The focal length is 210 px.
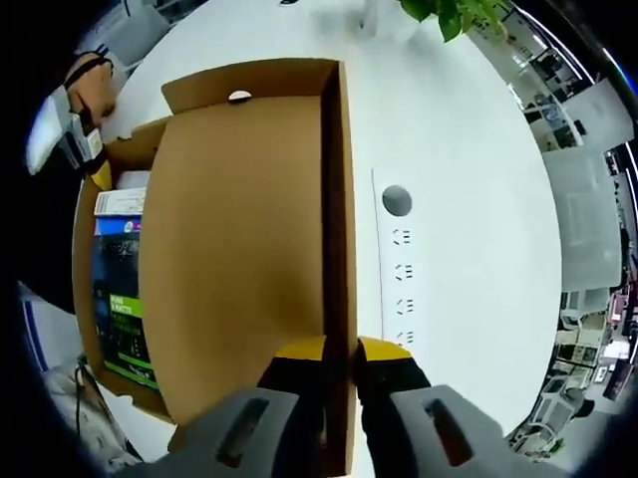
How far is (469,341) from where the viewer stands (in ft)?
0.787

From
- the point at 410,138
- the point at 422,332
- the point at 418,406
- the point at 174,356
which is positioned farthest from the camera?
the point at 410,138

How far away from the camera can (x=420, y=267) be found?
0.788 ft

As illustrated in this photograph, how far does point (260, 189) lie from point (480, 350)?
1.214ft

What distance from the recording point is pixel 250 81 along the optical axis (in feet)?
0.412

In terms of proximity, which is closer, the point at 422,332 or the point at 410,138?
the point at 422,332

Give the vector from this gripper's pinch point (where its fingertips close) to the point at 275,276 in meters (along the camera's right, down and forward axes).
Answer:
(-0.049, -0.034, 0.007)

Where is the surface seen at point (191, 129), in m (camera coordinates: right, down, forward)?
(-0.125, -0.101, 0.135)

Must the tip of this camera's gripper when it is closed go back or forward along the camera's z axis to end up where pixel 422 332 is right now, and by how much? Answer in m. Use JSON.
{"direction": "forward", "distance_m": 0.103}

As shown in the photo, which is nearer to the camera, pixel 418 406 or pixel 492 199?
pixel 418 406

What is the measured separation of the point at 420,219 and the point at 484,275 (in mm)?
145

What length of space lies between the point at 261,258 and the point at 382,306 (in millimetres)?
152

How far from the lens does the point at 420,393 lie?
53 millimetres

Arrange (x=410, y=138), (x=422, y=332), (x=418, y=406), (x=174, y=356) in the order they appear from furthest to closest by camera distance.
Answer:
(x=410, y=138) → (x=422, y=332) → (x=174, y=356) → (x=418, y=406)

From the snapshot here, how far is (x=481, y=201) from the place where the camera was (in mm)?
271

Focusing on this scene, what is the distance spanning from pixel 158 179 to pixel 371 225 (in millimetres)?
226

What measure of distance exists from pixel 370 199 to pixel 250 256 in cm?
15.8

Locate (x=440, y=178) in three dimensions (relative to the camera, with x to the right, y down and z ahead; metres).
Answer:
(0.153, -0.093, 0.262)

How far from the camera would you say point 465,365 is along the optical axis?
23.5 centimetres

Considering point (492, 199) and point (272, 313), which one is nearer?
point (272, 313)

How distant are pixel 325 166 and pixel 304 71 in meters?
0.085

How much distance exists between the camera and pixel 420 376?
0.063 metres

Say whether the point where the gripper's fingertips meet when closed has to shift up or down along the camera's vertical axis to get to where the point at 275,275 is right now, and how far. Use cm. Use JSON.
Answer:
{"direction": "up", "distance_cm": 3.4}

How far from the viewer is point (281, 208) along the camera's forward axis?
0.138 metres

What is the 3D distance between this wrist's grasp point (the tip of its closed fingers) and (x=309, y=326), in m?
0.028

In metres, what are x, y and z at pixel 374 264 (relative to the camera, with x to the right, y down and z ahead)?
(0.047, 0.023, 0.232)

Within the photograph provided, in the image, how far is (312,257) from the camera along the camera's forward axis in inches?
5.43
